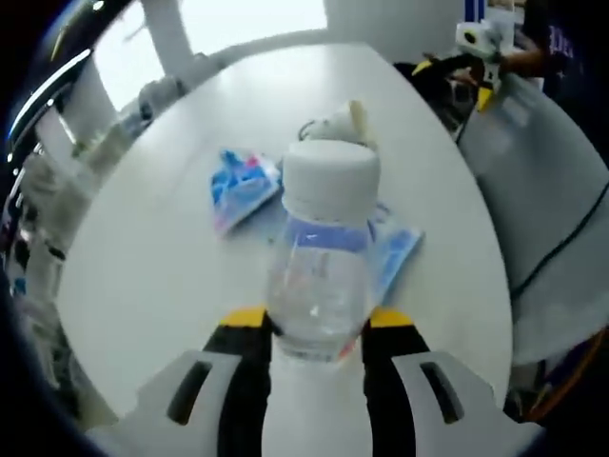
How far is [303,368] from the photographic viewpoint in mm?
158

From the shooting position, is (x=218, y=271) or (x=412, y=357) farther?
(x=218, y=271)

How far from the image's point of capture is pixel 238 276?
0.22 metres

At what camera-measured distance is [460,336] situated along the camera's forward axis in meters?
0.15

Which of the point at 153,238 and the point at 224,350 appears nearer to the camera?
the point at 224,350

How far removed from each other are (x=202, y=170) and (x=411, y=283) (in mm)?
401

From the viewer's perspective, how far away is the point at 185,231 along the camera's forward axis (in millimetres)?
269

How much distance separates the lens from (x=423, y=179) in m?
0.27

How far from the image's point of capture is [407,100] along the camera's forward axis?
432 mm

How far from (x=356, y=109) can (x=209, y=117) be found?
506mm

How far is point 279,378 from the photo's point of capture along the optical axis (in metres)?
0.15

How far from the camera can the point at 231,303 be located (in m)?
0.20

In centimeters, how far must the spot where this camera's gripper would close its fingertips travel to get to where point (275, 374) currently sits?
10.8

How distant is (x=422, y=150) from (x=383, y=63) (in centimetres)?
78.1

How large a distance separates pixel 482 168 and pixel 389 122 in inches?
8.53

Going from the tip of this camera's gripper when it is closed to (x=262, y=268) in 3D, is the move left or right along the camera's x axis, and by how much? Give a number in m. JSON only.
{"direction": "left", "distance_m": 0.056}

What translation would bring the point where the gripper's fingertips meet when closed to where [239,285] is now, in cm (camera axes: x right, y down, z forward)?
(-8.2, 1.9, 9.1)

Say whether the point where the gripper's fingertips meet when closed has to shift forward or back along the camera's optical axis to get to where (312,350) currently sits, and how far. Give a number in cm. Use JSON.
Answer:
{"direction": "back", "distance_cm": 3.7}

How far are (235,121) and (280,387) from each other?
1.832 feet

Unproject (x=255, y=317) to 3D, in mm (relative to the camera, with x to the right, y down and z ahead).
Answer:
(-30, 48, 94)

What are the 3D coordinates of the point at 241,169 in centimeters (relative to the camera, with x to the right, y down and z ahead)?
(-10.7, -8.1, 28.0)

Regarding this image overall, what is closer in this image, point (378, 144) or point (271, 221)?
point (271, 221)

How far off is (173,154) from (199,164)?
155 millimetres

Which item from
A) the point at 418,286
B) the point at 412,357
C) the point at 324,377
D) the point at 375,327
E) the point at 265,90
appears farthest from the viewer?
the point at 265,90

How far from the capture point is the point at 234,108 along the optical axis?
523 millimetres

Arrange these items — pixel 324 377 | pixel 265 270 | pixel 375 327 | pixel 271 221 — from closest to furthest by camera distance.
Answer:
pixel 375 327 < pixel 324 377 < pixel 265 270 < pixel 271 221

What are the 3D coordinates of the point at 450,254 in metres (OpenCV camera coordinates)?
(0.167, 0.037, 0.202)
